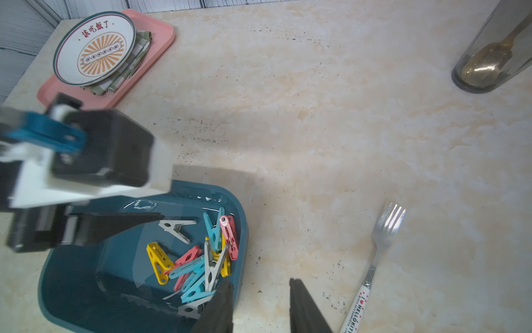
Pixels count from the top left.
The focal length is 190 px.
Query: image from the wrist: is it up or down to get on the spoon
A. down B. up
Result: B
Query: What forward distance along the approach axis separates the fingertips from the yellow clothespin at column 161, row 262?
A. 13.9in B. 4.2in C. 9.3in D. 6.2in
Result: B
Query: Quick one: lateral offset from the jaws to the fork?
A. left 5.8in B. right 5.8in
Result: B
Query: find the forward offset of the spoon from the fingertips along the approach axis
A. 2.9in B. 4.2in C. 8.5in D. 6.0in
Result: C
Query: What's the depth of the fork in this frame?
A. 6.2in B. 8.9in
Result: B
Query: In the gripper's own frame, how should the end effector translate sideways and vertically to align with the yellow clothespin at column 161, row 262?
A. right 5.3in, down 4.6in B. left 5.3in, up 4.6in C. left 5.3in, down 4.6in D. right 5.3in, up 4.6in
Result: C
